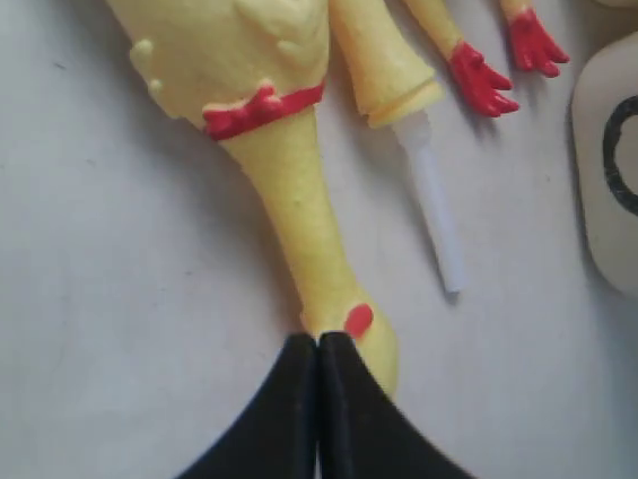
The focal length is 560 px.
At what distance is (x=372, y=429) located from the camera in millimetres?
79

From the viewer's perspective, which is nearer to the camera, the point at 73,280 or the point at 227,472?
the point at 227,472

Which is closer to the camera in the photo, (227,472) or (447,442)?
(227,472)

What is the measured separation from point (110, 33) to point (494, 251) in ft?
0.727

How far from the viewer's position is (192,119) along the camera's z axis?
21.4 cm

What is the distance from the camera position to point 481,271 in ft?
1.007

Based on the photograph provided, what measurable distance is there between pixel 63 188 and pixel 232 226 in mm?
70

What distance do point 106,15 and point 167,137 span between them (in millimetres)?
55

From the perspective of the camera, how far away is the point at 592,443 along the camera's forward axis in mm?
335

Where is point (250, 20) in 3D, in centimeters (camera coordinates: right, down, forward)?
(-2.3, -7.5, 18.9)

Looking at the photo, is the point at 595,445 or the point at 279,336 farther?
the point at 595,445

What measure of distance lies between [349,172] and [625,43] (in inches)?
7.14

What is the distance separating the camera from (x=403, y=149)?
0.290 m

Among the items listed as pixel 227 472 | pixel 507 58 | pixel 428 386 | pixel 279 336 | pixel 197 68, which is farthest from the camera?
pixel 507 58

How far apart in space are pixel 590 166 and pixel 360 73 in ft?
0.527

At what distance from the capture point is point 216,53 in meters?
0.196

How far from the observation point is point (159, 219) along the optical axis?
236 mm

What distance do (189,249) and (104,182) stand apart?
4.4cm

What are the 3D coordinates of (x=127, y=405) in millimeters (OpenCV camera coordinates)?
(-78, 67, 228)

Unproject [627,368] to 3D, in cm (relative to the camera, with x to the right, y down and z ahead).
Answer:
(19.1, 8.0, 35.1)

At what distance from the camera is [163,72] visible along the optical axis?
207 millimetres

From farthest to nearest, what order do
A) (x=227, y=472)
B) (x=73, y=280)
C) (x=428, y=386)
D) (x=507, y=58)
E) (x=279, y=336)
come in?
(x=507, y=58), (x=428, y=386), (x=279, y=336), (x=73, y=280), (x=227, y=472)

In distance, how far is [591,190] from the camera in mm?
328
